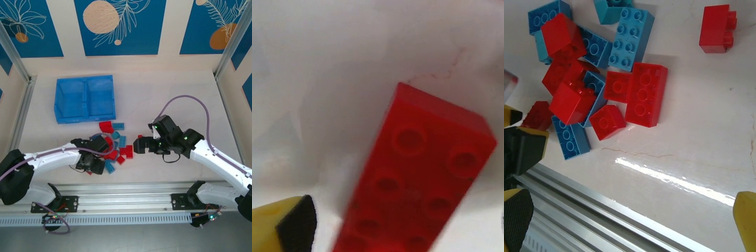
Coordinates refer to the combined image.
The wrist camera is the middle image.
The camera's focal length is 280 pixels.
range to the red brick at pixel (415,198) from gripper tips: 1.1 cm
